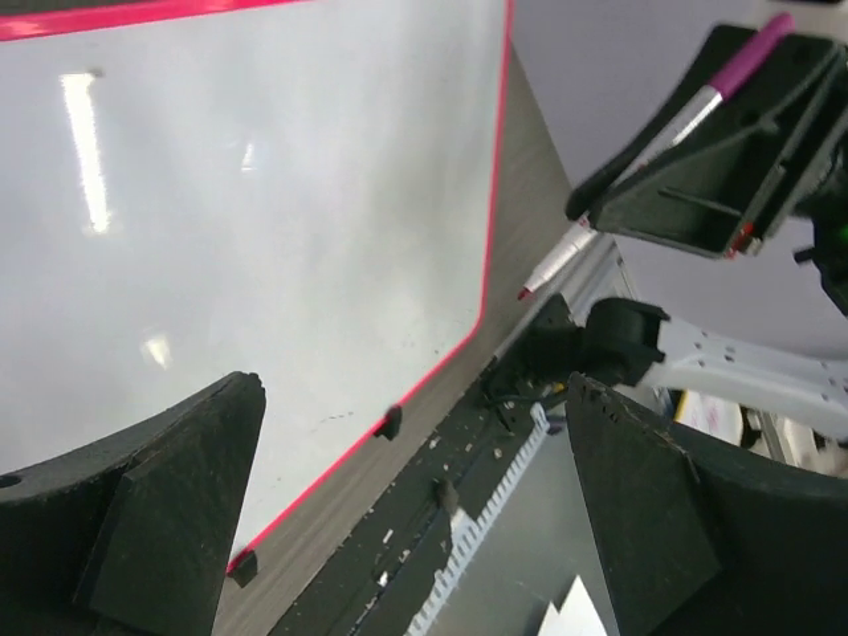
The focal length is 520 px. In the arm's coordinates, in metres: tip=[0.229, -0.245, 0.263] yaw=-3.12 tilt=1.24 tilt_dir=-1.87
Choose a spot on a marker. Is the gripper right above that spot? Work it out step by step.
Marker: at (743, 65)
Where the gripper would land: (145, 417)
Error right in the picture ~ 0.140 m
Error up in the picture ~ 0.149 m
Picture right, in the arm's axes = (cos(yaw), sin(yaw)) = (cos(-3.12), sin(-3.12)) = (-1.000, -0.022)
Picture up, in the arm's axes = (-sin(yaw), cos(yaw)) = (0.022, -1.000)
Move = error right * picture right + error up * picture up = 0.140 * (-1.000, -0.022) + 0.149 * (0.022, -1.000) = (-0.137, -0.152) m
New position = tip + move = (0.229, -0.245) + (-0.137, -0.152) = (0.092, -0.397) m
Length of the move = sqrt((-0.137)**2 + (-0.152)**2) = 0.205 m
Lined up (within 0.02 m)? 0.205 >= 0.02, so no
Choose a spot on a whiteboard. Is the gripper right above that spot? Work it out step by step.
Whiteboard: at (245, 191)
Where the gripper would land: (145, 417)
Error right in the picture ~ -0.013 m (measured parallel to the ground, though from here the point appears right of the landing spot)
Error up in the picture ~ 0.091 m
Picture right, in the arm's axes = (cos(yaw), sin(yaw)) = (cos(-3.12), sin(-3.12)) = (-1.000, -0.022)
Picture up, in the arm's axes = (-sin(yaw), cos(yaw)) = (0.022, -1.000)
Move = error right * picture right + error up * picture up = -0.013 * (-1.000, -0.022) + 0.091 * (0.022, -1.000) = (0.015, -0.091) m
New position = tip + move = (0.229, -0.245) + (0.015, -0.091) = (0.244, -0.336) m
Length of the move = sqrt(0.015**2 + (-0.091)**2) = 0.092 m
Lined up (within 0.02 m)? 0.092 >= 0.02, so no
